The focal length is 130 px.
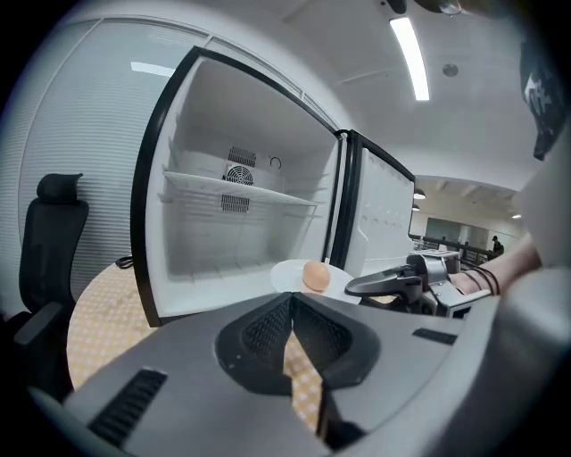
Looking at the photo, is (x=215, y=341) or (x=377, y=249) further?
(x=377, y=249)

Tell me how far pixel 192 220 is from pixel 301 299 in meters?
0.364

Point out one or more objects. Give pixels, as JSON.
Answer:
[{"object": "plate", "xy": [288, 278]}]

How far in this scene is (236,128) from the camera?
0.997 ft

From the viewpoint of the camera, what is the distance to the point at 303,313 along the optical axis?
90 millimetres

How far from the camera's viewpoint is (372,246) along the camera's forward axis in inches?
15.29

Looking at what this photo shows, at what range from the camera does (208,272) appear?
295 millimetres

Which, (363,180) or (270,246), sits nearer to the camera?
(363,180)

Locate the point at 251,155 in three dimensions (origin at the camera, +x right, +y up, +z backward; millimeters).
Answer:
(-117, 236, -395)

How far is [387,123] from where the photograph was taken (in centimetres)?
207.5

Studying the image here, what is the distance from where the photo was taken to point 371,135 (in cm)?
236.5

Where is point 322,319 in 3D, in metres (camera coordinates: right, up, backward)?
(0.021, -0.055, -0.071)

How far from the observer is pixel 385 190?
1.255 feet

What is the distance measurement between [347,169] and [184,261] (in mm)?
508

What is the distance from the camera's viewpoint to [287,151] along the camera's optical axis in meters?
0.425

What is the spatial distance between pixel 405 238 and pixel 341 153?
1.389 feet

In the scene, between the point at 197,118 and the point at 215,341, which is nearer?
the point at 215,341

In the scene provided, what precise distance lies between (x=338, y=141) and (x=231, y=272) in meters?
0.463
